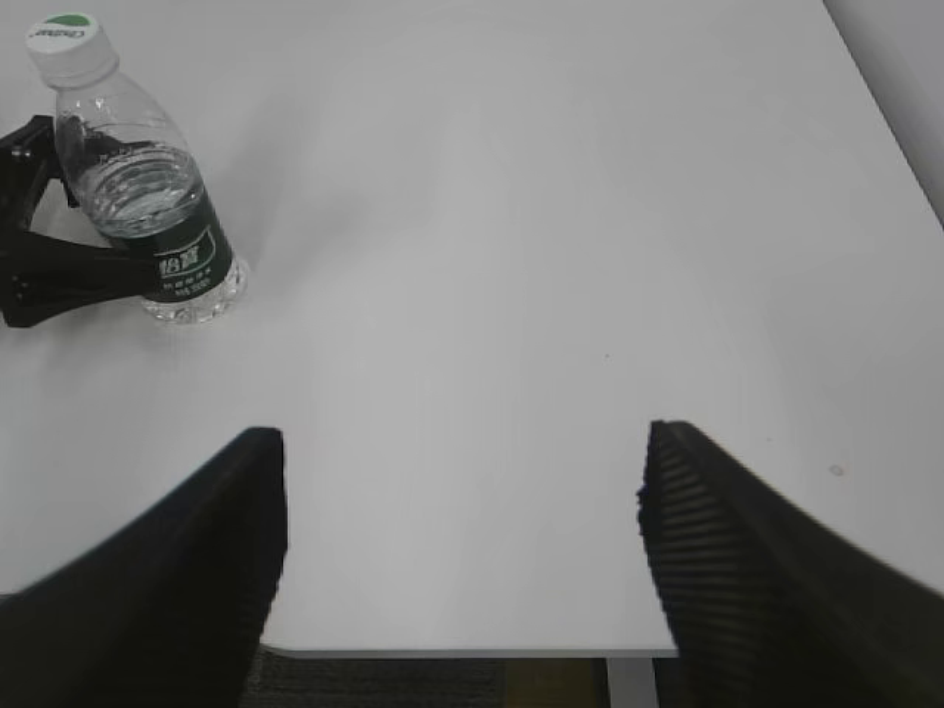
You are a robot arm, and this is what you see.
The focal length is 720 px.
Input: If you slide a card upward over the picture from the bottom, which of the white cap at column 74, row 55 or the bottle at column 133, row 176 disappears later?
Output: The white cap
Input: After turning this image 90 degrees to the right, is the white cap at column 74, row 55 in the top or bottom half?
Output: Top
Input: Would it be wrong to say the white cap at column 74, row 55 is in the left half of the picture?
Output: No
